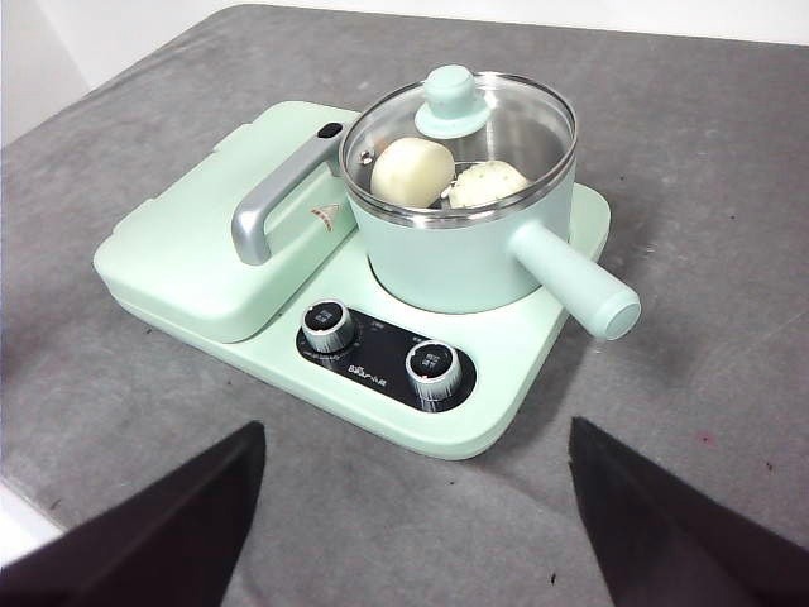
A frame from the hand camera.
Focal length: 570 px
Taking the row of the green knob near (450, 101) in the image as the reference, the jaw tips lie below it.
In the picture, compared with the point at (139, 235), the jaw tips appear lower.
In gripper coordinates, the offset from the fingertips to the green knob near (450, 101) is 0.8 inches to the right, 2.4 inches up and 10.2 inches forward.
